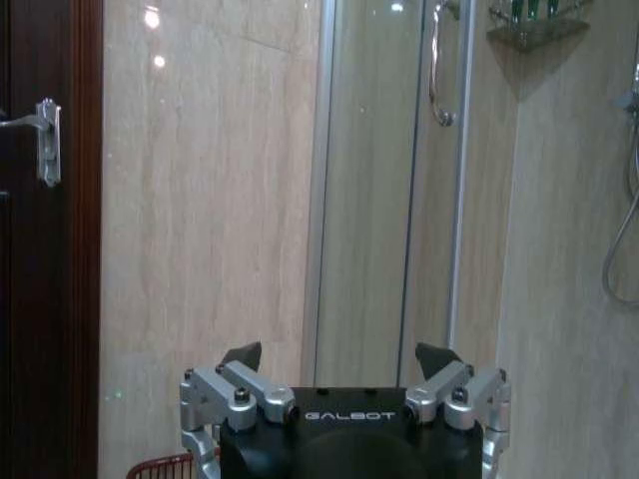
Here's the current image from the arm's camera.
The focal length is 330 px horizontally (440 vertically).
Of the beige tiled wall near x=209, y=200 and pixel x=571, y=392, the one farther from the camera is pixel x=571, y=392.
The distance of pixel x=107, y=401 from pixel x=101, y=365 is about 2.6 in.
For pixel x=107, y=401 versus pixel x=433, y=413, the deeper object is pixel x=107, y=401.
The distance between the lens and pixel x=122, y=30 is 27.9 in.
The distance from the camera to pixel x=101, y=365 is 29.0 in.
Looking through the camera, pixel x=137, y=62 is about 28.5 in away.
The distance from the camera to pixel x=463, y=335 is 48.1 in.
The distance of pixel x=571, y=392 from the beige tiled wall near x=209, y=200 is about 47.1 in.
